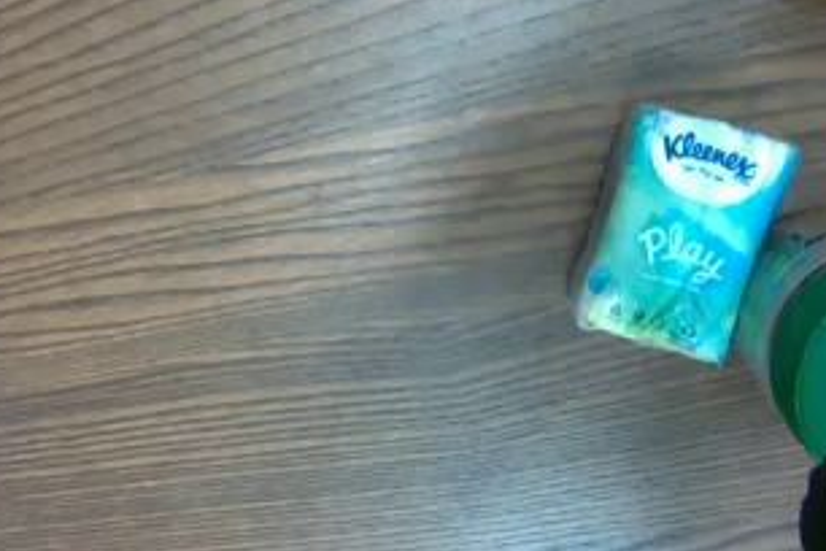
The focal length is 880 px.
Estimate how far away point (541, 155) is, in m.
0.30
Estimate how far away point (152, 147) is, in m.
0.33
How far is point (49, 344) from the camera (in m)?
0.34
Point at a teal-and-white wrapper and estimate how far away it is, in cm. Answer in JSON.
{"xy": [697, 176], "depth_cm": 26.5}
